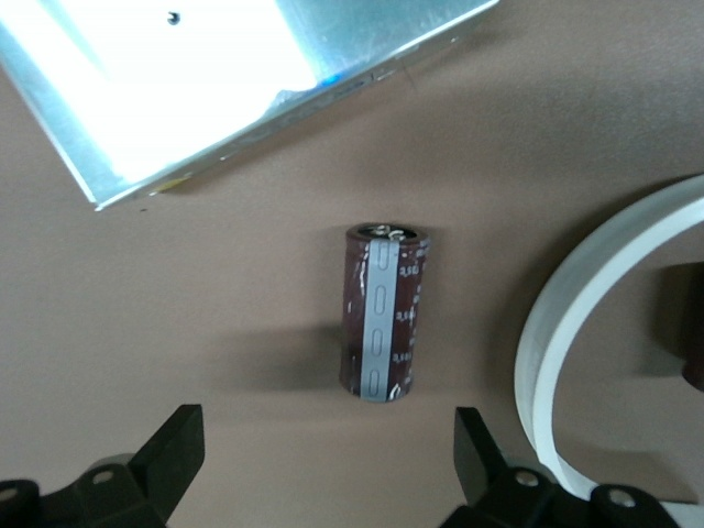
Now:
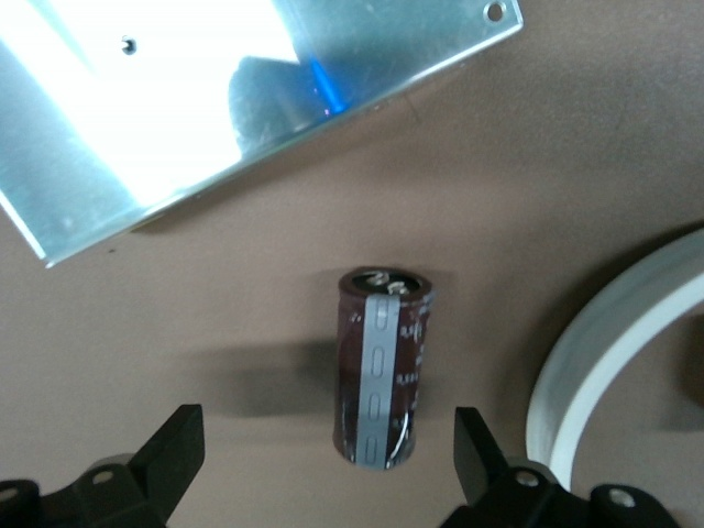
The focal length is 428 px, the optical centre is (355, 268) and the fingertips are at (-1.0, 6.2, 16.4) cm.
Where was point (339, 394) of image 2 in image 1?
[346, 333]
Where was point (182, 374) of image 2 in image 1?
[203, 347]
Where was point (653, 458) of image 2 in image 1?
[629, 402]
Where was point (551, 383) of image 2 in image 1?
[535, 328]
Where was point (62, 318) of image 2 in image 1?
[98, 272]
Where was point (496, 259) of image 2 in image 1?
[486, 213]
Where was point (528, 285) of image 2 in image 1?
[515, 238]
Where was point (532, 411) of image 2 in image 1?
[520, 358]
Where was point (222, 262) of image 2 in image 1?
[242, 220]
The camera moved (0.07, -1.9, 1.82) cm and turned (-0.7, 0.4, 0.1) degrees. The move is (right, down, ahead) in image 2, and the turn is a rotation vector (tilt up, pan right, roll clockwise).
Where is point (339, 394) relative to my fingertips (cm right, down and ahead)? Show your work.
In image 1: (346, 333)
Lens distortion: small
Corrected for the turn = (346, 333) rotated by (0.7, -0.4, -0.1) degrees = (343, 328)
Disparity in y = 328 - 394 = -66 px
Pixels from centre = 328 - 268 = 60 px
Depth = (focal length * move down - pixels from centre * move ahead) / disparity = (428 * (-1.9) - 60 * 1.82) / (-66) = (-813.2 - 109.2) / (-66) = -922.4 / (-66) = 14.0 cm
Right of the camera = (x - centre x) * depth / focal length = (339 - 355) * 14.0 / 428 = -0.5 cm
Down from the camera = (y - centre y) * depth / focal length = (394 - 268) * 14.0 / 428 = 4.1 cm
From the fingertips = (right, down, depth) - fingertips = (-0.5, 4.1, 14.0) - (-1.0, 6.2, 16.4) = (0.5, -2.1, -2.4) cm
Is that point where the fingertips would close? no
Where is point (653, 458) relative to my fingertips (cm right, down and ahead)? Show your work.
In image 1: (629, 402)
Lens distortion: small
Corrected for the turn = (629, 402) rotated by (0.7, -0.4, -0.1) degrees = (624, 395)
Disparity in y = 395 - 458 = -63 px
Pixels from centre = 395 - 268 = 127 px
Depth = (focal length * move down - pixels from centre * move ahead) / disparity = (428 * (-1.9) - 127 * 1.82) / (-63) = (-813.2 - 231.14) / (-63) = -1044.34 / (-63) = 16.6 cm
Right of the camera = (x - centre x) * depth / focal length = (653 - 355) * 16.6 / 428 = 11.6 cm
Down from the camera = (y - centre y) * depth / focal length = (458 - 268) * 16.6 / 428 = 7.4 cm
From the fingertips = (right, down, depth) - fingertips = (11.6, 7.4, 16.6) - (-1.0, 6.2, 16.4) = (12.6, 1.2, 0.2) cm
Is that point where the fingertips would close? no
